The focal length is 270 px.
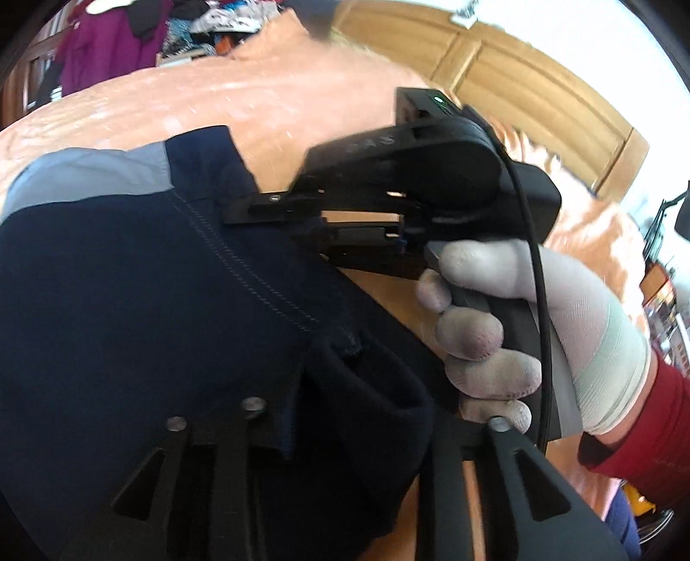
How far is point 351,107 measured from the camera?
413 millimetres

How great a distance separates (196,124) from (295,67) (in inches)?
18.20

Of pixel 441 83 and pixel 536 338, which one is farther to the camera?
pixel 441 83

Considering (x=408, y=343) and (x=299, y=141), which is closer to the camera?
(x=408, y=343)

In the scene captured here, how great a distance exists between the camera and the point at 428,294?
12.2 cm

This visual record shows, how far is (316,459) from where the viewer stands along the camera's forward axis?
0.093 m

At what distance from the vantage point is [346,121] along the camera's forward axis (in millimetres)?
372

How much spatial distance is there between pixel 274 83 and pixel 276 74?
0.314 ft

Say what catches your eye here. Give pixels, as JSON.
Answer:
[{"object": "dark navy garment", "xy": [130, 302]}]

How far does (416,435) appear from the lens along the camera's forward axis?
0.216 feet

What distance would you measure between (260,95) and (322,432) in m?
0.509

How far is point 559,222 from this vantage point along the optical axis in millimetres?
378

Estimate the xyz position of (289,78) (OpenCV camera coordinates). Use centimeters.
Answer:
(-12.2, -48.1, 45.7)

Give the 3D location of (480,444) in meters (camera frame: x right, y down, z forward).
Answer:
(0.043, 0.048, 0.064)

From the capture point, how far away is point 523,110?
594mm

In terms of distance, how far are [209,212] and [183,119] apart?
0.238 meters

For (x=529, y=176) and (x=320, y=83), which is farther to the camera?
(x=320, y=83)

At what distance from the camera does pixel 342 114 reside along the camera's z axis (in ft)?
1.270
